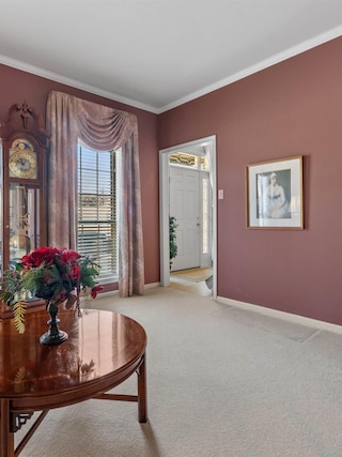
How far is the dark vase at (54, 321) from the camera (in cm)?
151.9
